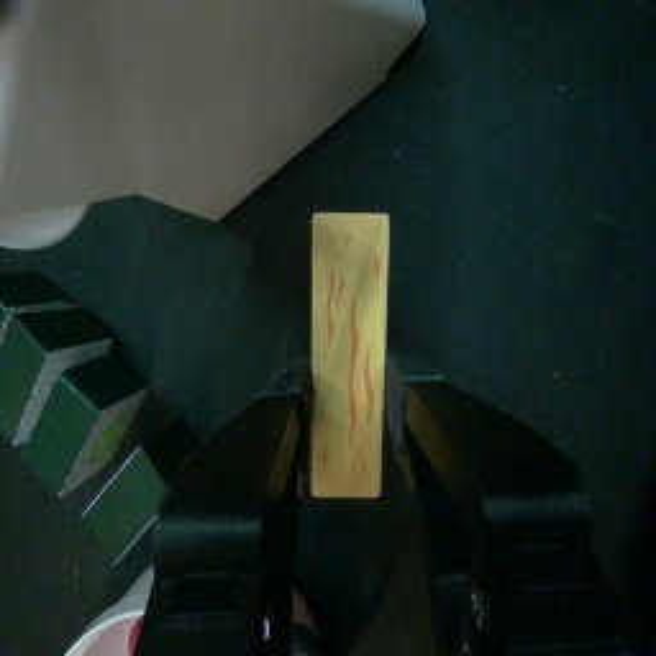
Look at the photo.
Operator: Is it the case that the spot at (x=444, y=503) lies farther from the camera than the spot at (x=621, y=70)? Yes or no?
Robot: No
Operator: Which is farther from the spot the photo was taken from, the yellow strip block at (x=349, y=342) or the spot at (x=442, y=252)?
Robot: The spot at (x=442, y=252)
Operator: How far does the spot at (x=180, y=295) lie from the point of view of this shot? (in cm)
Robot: 20.5 cm
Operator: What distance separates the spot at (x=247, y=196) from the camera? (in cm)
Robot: 19.4 cm
